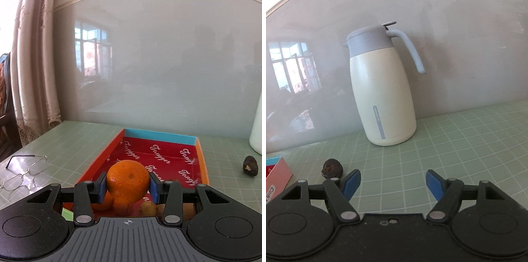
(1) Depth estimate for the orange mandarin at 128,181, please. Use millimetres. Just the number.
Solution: 118
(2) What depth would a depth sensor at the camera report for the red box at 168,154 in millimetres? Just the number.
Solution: 346
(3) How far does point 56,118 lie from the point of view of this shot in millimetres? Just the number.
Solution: 604
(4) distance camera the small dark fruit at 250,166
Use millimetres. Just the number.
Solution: 254
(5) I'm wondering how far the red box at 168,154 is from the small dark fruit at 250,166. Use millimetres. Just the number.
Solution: 204
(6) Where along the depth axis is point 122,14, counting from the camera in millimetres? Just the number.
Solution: 429
